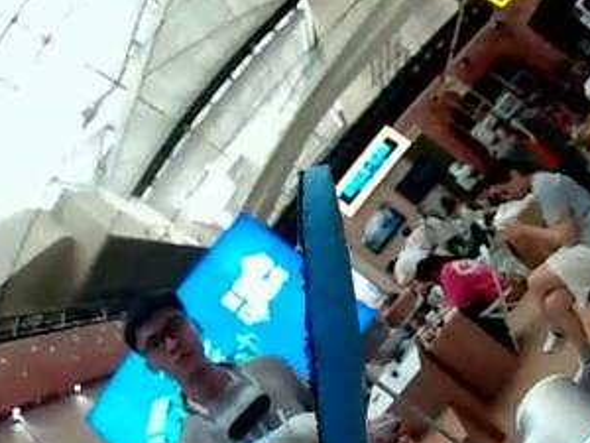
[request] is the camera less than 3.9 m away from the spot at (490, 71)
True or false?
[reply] False
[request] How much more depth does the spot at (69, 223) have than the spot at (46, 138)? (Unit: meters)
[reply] 0.80 m
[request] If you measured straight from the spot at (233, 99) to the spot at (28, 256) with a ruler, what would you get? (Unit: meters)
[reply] 3.49 m
